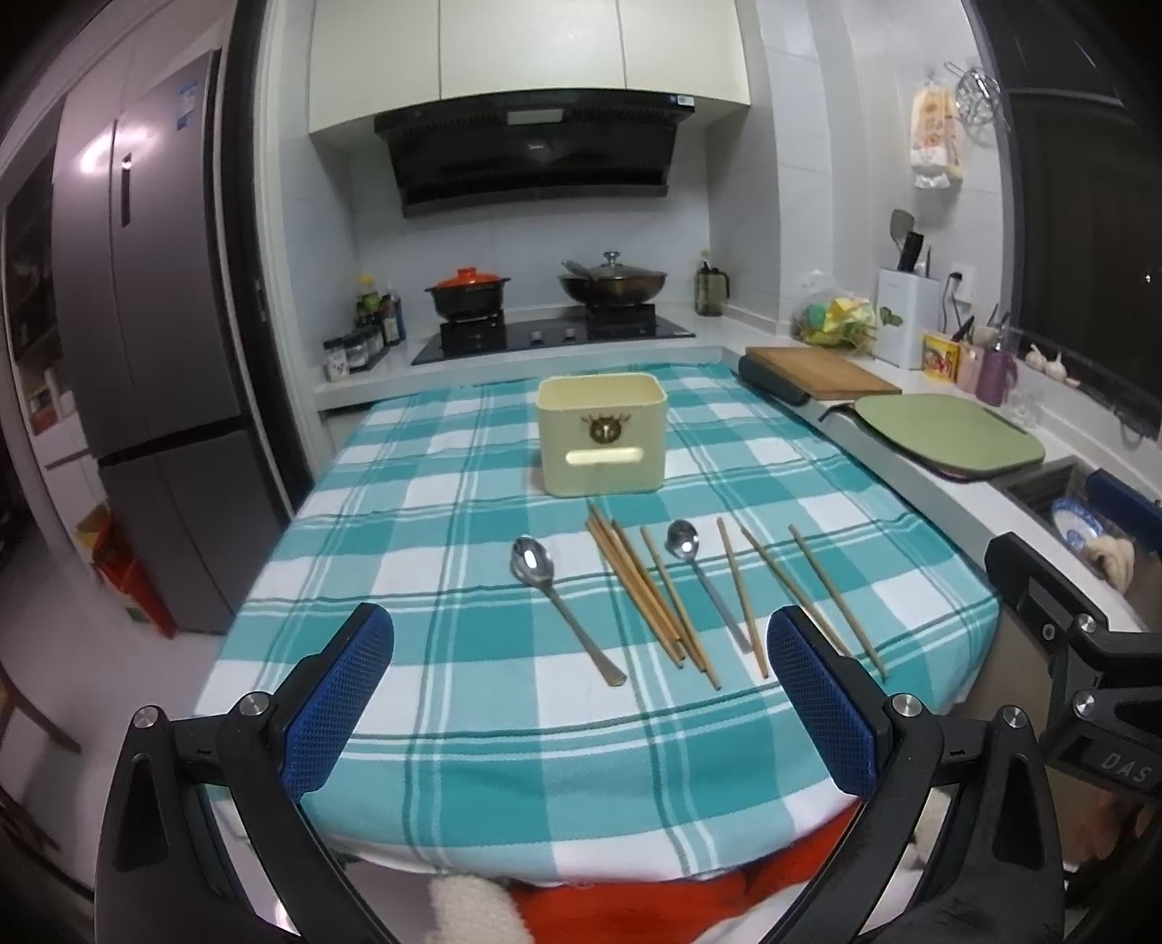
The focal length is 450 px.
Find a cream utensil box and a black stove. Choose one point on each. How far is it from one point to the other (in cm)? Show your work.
Cream utensil box: at (603, 424), depth ~ 53.1 cm
Black stove: at (481, 335), depth ~ 120.1 cm
Difference across the image ~ 45.5 cm
Depth difference = 120.1 - 53.1 = 67.0 cm
Total distance = sqrt(difference across the image**2 + depth difference**2) = sqrt(45.5**2 + 67.0**2) = 81.0 cm
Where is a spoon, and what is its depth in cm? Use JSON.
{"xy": [530, 562], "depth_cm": 44.5}
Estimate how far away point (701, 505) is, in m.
0.55
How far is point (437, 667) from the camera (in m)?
0.35
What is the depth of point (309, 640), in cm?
36.8
